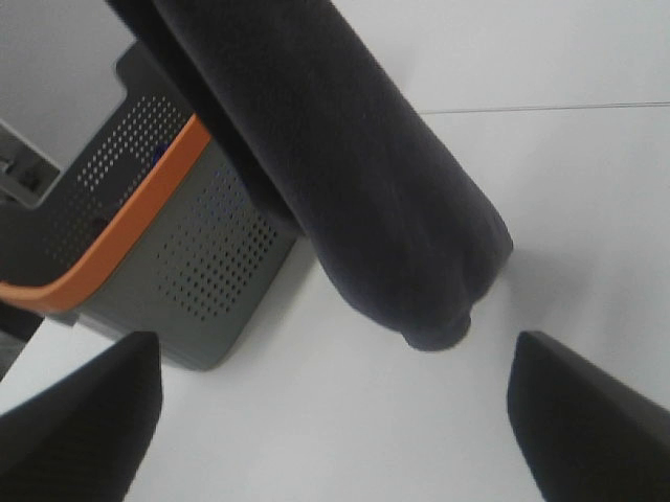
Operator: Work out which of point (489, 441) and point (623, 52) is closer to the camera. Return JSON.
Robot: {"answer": "point (489, 441)"}
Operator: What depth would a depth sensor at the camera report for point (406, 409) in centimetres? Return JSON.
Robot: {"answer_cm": 42.5}
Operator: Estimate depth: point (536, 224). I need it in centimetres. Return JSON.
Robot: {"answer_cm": 47.1}
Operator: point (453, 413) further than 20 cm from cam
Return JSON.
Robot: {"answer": true}
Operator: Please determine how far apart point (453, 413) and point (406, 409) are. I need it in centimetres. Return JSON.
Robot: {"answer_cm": 3.9}
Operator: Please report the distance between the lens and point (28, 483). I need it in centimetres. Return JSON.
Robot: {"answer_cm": 7.0}
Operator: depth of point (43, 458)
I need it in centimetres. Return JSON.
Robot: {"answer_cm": 7.3}
